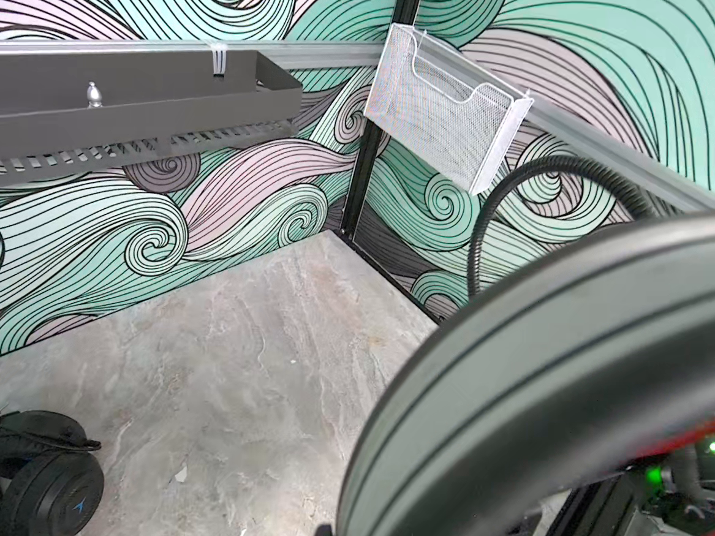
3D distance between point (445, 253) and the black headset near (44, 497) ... 30.3 inches
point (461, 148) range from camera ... 28.0 inches
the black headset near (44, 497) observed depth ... 15.8 inches
